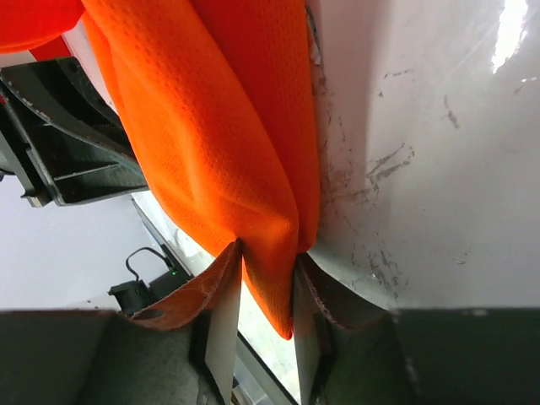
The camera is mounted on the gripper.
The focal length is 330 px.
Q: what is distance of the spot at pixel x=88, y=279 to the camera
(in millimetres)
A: It's roughly 878 millimetres from the lens.
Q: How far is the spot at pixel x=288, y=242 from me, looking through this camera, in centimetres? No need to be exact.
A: It's 12 centimetres away.
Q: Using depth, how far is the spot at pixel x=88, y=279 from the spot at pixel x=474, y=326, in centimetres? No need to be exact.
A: Around 100 centimetres, point to point.
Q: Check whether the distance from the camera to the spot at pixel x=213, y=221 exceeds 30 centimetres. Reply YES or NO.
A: NO
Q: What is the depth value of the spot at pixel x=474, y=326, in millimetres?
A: Approximately 33 millimetres.
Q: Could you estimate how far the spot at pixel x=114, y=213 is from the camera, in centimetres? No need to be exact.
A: About 85 centimetres.
